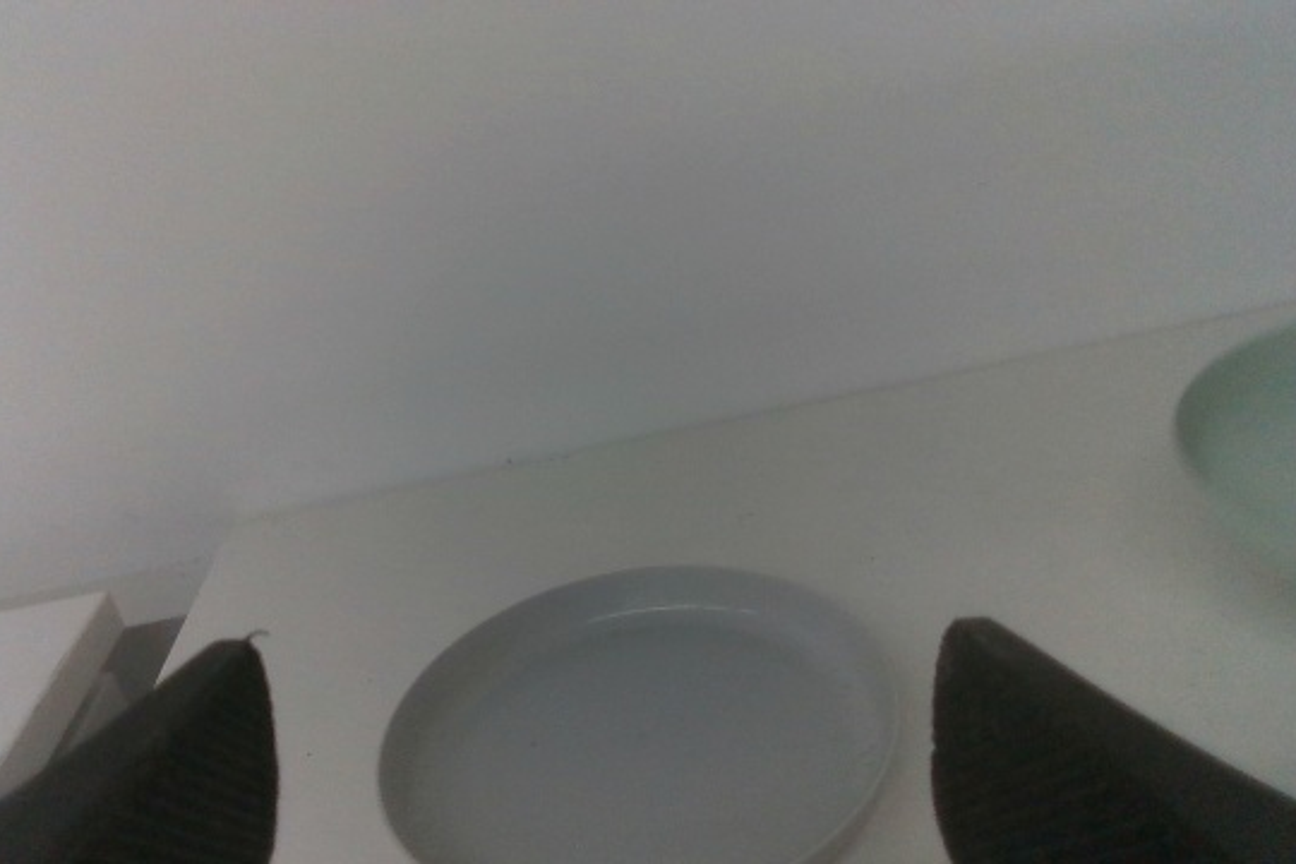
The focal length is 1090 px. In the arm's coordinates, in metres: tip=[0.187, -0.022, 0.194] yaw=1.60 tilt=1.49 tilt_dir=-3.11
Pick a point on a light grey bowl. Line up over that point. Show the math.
Light grey bowl: at (630, 723)
Spot straight below the gripper: below the image
Error right in the image ≈ -0.010 m
Error up in the image ≈ 0.232 m
Image right, in the arm's axes = (cos(yaw), sin(yaw)) = (cos(1.60), sin(1.60)) = (-0.029, 1.000)
Image up, in the arm's axes = (-sin(yaw), cos(yaw)) = (-1.000, -0.029)
Move = error right * image right + error up * image up = -0.010 * (-0.029, 1.000) + 0.232 * (-1.000, -0.029) = (-0.232, -0.017) m
New position = tip + move = (0.187, -0.022) + (-0.232, -0.017) = (-0.045, -0.039) m
Distance to move = sqrt((-0.232)^2 + (-0.017)^2) = 0.233 m
Lined up before moving (within 0.02 m)? 0.233 >= 0.02, so no
